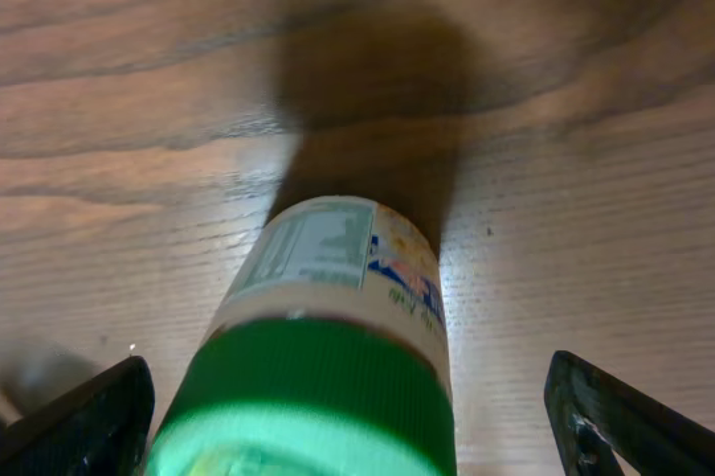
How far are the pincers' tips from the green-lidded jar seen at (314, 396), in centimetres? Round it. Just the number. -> 2
